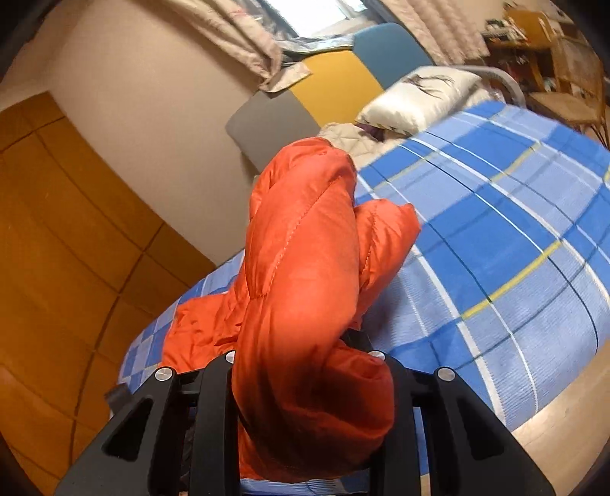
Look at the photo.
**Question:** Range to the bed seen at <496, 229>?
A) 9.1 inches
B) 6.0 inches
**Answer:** A

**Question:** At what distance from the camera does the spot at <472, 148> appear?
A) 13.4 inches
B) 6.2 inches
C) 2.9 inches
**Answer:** A

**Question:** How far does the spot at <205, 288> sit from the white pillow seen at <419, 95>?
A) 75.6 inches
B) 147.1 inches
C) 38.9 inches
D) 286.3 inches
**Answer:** C

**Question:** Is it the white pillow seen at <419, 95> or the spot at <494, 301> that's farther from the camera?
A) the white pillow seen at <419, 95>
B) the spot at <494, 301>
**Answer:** A

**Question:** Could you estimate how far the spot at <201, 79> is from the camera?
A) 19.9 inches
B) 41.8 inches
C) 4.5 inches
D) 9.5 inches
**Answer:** B

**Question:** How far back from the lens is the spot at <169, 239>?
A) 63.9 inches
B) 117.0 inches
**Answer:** A

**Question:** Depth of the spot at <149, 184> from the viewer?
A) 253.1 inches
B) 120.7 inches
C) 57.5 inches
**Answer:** C

